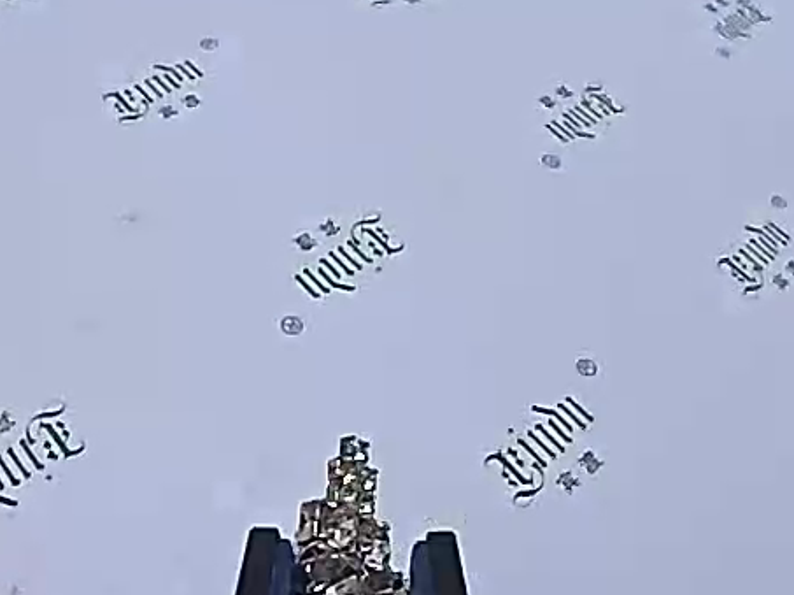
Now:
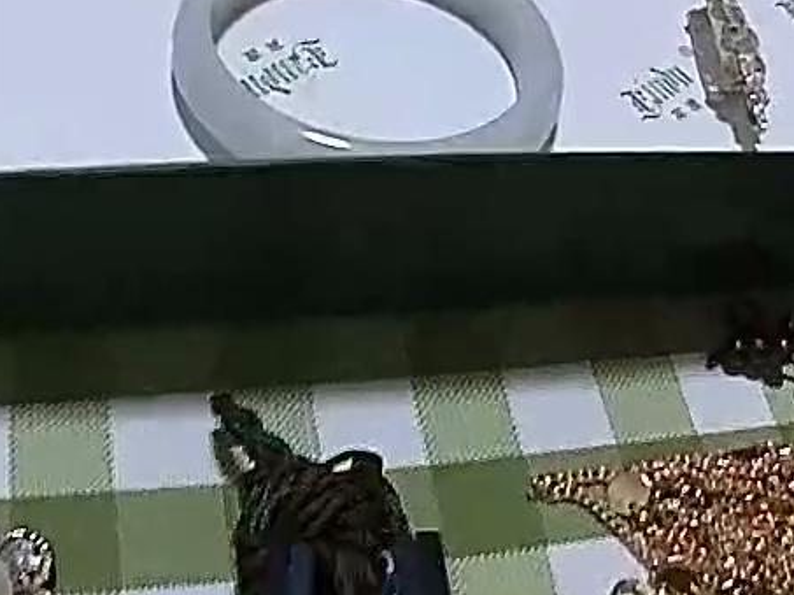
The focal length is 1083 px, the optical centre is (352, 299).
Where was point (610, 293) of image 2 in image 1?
out of view
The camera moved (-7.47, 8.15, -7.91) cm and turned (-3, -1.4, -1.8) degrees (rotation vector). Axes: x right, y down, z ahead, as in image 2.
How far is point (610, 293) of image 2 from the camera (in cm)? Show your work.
Same point in image 1: out of view, so can't triangulate
Estimated depth ≈ 16.8 cm
